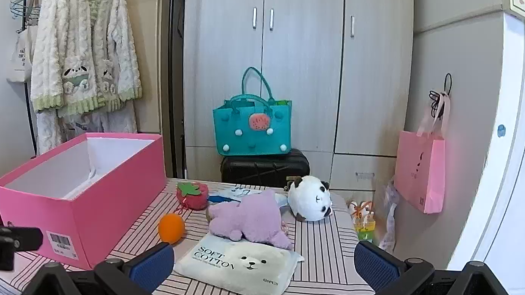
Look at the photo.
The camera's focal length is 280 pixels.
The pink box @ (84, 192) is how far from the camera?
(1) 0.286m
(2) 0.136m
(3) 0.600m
(1)
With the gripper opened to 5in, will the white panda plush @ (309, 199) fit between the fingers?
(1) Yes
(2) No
(1)
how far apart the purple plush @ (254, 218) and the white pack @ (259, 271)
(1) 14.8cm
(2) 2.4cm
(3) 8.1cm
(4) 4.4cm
(3)
